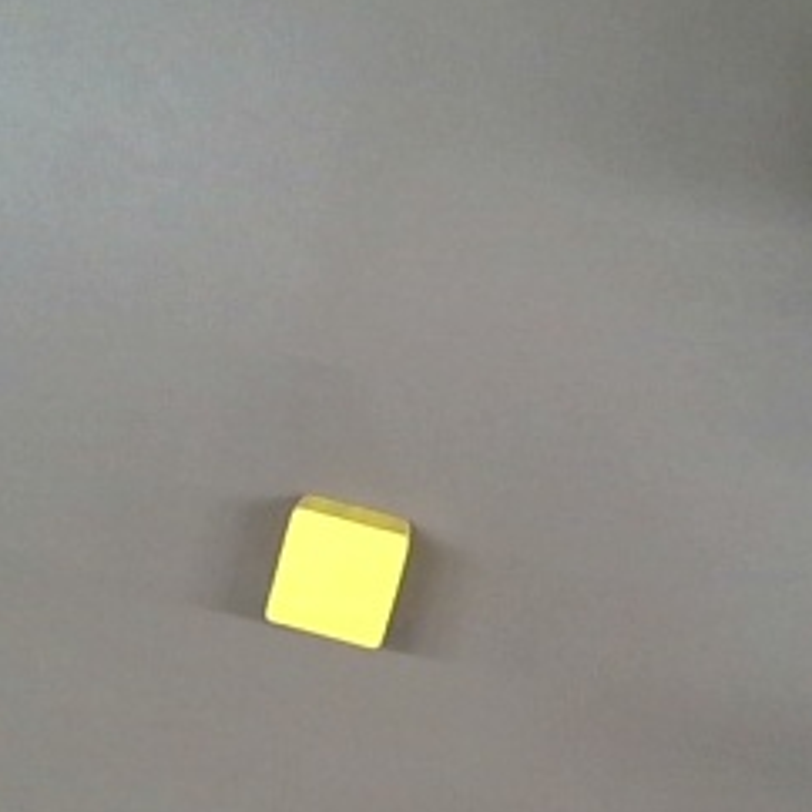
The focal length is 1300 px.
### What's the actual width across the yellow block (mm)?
I'd estimate 51 mm.

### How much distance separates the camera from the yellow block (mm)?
The depth is 535 mm.

